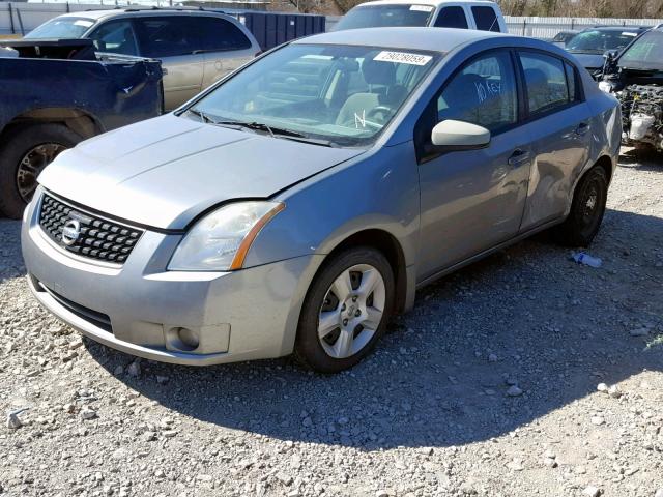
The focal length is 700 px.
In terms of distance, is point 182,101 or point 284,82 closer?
point 284,82

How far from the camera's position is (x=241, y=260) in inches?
122

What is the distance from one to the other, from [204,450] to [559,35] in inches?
689

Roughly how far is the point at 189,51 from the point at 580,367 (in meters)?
7.88

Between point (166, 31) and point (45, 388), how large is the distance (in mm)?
7578

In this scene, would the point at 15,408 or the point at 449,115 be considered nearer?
the point at 15,408

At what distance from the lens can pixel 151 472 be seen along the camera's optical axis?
2928 mm

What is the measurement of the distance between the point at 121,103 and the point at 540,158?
3653 millimetres

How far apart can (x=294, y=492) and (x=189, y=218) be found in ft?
4.13

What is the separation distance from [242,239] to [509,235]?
234 centimetres

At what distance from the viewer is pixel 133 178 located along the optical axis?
3428 mm

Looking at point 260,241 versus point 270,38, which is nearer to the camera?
point 260,241

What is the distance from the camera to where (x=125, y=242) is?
318cm

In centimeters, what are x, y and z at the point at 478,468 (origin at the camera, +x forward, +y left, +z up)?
(307, -64, -96)

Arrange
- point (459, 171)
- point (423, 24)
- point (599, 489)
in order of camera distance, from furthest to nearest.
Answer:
point (423, 24) > point (459, 171) > point (599, 489)

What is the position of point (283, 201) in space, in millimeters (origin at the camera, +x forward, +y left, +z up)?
(3240, 222, 218)

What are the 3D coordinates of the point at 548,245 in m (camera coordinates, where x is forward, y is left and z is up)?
(5.93, -1.83, 0.02)

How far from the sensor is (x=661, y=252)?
19.4 feet

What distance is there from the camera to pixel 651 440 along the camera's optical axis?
10.8 ft

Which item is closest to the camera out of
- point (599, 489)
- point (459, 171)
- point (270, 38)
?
point (599, 489)

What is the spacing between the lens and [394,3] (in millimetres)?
10453

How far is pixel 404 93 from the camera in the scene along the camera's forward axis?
4039 mm

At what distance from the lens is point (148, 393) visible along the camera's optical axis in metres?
3.46
